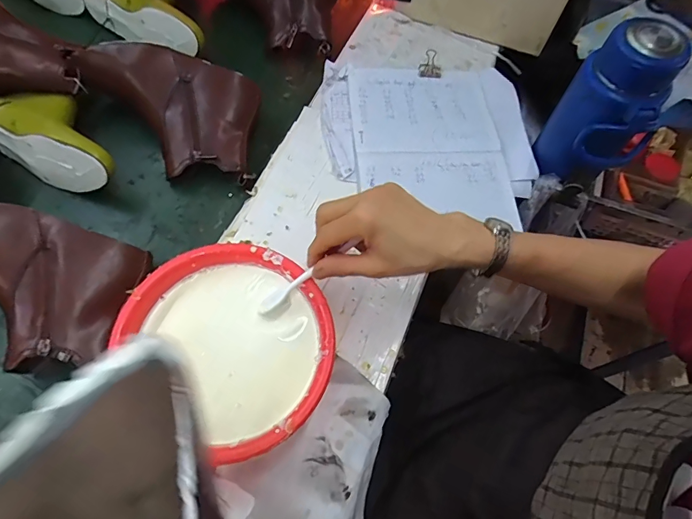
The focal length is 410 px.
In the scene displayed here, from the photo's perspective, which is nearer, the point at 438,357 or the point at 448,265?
the point at 448,265

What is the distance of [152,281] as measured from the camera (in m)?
0.388

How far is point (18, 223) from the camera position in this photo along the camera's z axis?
43.9 cm

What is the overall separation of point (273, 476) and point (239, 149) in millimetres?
396

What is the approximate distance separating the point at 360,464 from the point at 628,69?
0.488m

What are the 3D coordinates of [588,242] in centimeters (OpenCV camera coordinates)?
(22.6, -1.6, 38.6)

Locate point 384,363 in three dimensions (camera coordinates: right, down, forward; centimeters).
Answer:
(4.2, 11.1, 44.4)

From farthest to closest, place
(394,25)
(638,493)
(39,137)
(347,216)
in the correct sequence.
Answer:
(394,25), (39,137), (347,216), (638,493)

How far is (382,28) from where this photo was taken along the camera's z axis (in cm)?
68.2

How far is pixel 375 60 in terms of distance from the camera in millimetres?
655

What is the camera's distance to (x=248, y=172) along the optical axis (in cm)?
55.0

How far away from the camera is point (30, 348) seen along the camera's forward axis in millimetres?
409

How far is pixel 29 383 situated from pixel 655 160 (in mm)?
860

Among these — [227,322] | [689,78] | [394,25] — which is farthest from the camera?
[394,25]

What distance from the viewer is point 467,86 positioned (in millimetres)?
633

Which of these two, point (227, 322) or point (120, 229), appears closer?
point (227, 322)

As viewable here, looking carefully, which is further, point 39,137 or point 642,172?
point 642,172

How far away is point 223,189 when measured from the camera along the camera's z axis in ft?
1.863

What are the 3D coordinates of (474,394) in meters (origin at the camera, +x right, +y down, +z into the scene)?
(0.146, 0.153, 0.471)

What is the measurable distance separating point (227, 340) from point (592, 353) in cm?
123.9

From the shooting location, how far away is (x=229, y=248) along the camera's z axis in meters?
0.411

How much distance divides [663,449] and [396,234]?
21.5 centimetres

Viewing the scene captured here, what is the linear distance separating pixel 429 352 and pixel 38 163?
545 millimetres
